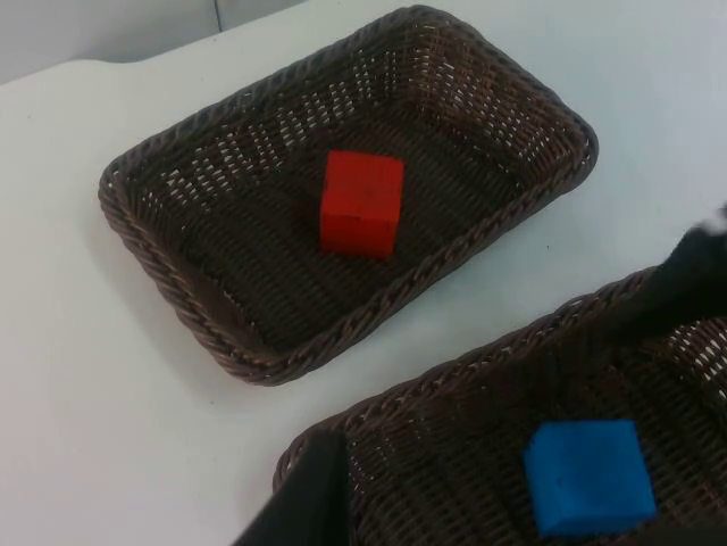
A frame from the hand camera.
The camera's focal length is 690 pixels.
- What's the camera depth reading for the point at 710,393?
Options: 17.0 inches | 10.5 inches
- 17.0 inches
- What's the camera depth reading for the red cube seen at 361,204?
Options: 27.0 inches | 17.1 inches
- 17.1 inches
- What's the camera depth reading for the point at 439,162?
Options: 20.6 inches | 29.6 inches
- 20.6 inches
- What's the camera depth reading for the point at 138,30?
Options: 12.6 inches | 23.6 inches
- 23.6 inches
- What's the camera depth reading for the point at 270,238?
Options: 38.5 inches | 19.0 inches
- 19.0 inches
